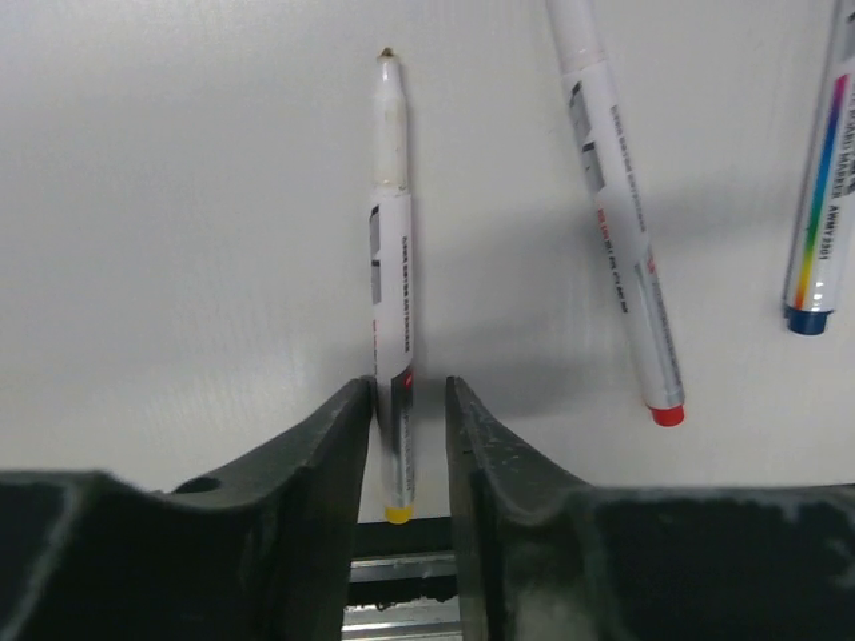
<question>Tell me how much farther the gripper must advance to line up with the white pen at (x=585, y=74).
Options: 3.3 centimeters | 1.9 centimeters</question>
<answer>3.3 centimeters</answer>
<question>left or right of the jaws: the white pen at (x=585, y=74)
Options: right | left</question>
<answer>right</answer>
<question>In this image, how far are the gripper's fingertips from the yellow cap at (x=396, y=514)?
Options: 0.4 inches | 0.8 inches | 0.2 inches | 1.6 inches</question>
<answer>1.6 inches</answer>
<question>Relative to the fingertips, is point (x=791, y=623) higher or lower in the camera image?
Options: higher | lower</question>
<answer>lower</answer>
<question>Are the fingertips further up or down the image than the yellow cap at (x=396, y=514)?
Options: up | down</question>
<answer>up</answer>
